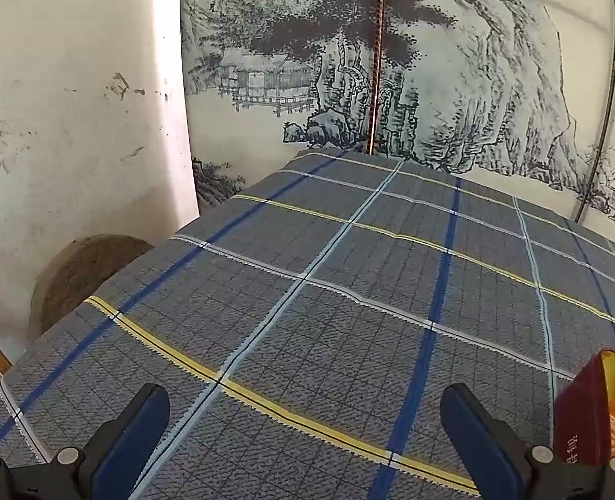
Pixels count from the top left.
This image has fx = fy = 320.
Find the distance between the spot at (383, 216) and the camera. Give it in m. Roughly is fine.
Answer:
0.36 meters
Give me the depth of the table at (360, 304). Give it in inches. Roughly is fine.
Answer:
9 inches
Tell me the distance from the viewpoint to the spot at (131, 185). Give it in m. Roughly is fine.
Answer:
0.78 meters
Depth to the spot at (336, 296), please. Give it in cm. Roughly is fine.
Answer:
24 centimeters
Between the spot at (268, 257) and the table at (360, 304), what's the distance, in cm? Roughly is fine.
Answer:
9 centimeters
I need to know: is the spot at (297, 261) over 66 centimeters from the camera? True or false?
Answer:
False
